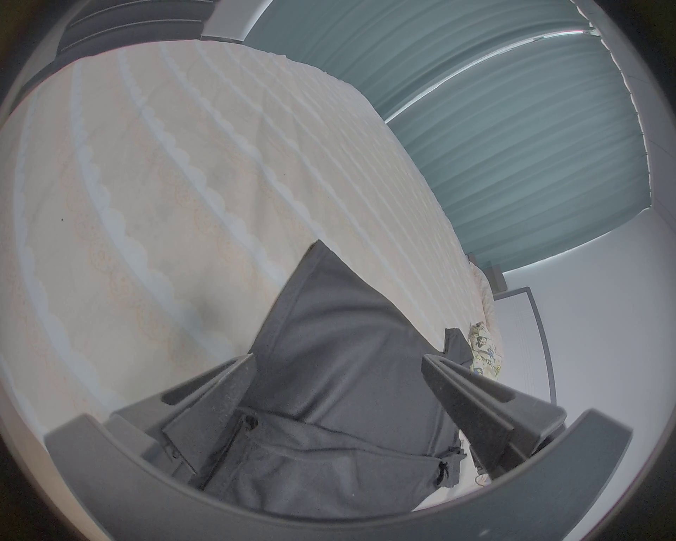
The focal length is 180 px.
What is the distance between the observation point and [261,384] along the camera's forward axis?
111 mm

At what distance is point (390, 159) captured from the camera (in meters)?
0.583

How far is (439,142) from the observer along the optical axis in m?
1.087

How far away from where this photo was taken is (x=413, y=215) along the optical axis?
51.2 centimetres

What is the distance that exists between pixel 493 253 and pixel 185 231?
2.179 m

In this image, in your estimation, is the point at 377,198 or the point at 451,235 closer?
the point at 377,198

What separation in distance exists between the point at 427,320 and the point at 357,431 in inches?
10.94

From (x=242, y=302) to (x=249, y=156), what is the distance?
0.525 ft

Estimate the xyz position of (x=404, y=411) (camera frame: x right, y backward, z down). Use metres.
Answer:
(0.091, -0.204, 0.193)

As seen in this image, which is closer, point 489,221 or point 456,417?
point 456,417

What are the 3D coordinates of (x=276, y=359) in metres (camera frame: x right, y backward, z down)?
(-0.046, -0.125, 0.067)

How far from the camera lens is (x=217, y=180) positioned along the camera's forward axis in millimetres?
140

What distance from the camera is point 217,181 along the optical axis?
14.0cm

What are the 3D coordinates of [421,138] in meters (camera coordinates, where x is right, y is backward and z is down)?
(0.639, -1.123, -0.995)

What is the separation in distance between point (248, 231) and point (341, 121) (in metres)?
0.445

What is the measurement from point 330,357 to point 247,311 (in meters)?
0.083

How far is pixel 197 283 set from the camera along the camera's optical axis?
0.110 metres

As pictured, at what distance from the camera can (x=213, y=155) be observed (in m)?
0.142

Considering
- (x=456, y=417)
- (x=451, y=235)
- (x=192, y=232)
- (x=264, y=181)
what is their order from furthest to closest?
1. (x=451, y=235)
2. (x=264, y=181)
3. (x=192, y=232)
4. (x=456, y=417)

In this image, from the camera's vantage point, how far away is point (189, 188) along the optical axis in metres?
0.120

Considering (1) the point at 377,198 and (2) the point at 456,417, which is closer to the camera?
(2) the point at 456,417

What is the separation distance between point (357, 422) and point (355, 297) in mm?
134

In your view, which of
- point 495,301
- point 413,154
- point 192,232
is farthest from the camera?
point 495,301
